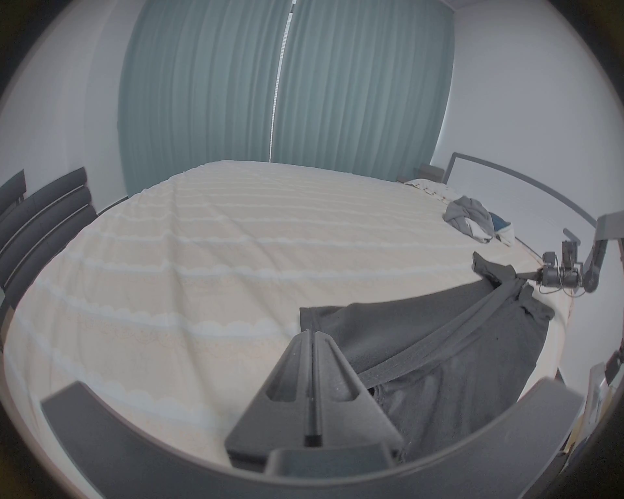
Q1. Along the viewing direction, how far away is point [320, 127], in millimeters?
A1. Roughly 1265 mm.

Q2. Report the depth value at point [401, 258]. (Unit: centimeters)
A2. Close to 28.9 cm.

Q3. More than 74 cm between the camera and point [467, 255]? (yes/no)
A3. No

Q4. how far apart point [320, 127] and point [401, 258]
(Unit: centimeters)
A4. Approximately 145.9 cm.

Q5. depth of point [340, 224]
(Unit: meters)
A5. It's 0.359 m away.

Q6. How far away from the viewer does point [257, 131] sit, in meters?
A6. It's about 1.223 m away.

